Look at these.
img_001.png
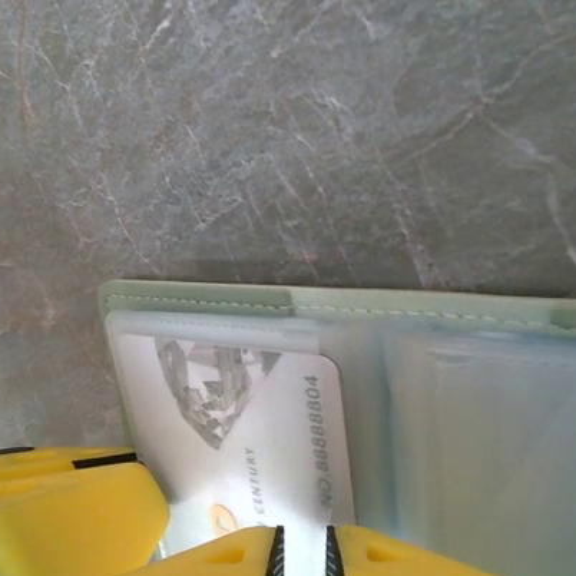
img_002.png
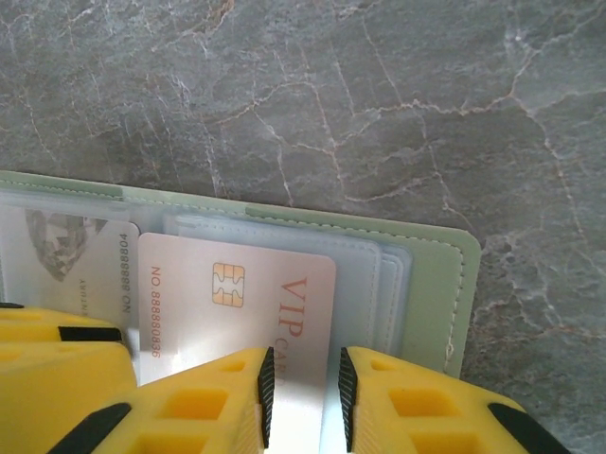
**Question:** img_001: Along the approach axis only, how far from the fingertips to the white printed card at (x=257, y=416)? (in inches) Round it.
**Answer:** 1 inch.

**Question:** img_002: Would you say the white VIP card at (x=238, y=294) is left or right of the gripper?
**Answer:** Left.

